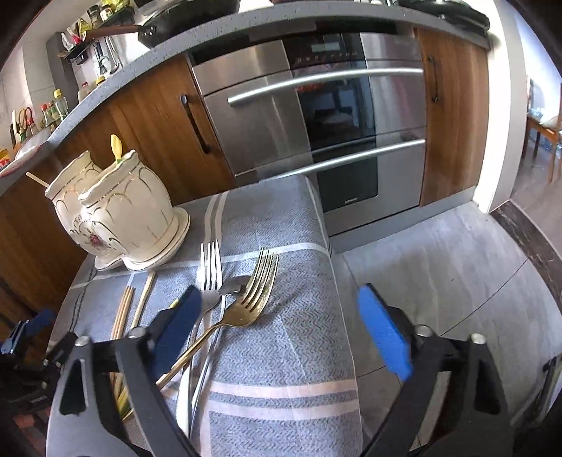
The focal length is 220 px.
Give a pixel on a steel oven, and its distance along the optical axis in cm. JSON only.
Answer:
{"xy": [316, 116], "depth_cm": 45.7}

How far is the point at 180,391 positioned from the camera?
0.366 ft

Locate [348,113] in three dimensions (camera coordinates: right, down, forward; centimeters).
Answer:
(17.3, -28.9, 46.0)

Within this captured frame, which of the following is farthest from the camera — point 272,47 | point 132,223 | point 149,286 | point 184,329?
point 272,47

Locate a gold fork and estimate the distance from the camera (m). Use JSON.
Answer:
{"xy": [242, 306], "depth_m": 0.148}

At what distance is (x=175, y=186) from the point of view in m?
0.504

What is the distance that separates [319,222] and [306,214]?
15mm

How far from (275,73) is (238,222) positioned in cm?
36.2

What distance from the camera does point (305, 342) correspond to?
0.405ft

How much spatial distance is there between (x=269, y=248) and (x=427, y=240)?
789 millimetres

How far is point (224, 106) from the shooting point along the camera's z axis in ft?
1.333

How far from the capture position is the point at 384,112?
0.460 metres

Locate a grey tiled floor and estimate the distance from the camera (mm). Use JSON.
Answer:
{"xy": [439, 264], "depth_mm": 619}

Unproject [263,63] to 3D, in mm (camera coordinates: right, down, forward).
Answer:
(-31, -352, 358)

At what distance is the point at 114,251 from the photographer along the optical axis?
212 millimetres

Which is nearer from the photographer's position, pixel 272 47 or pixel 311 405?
pixel 311 405

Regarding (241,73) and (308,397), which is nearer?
(308,397)

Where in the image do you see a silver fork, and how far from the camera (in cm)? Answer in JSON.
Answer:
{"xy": [211, 281], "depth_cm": 18.3}

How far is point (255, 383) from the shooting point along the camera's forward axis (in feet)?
0.362

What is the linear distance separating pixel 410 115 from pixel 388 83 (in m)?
0.123

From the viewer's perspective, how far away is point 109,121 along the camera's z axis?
1.146 ft
